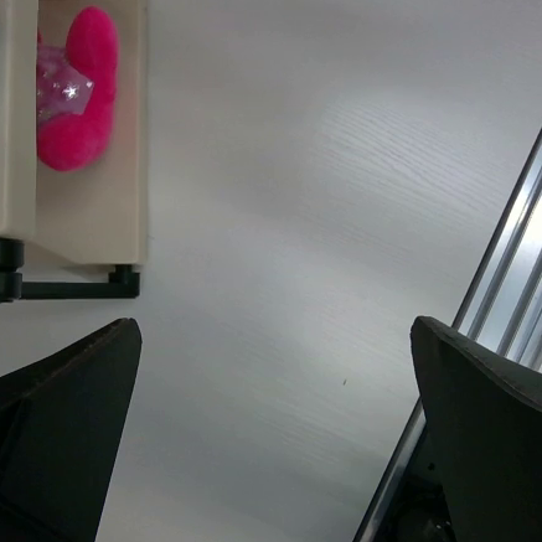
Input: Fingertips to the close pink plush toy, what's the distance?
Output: ~28.9 cm
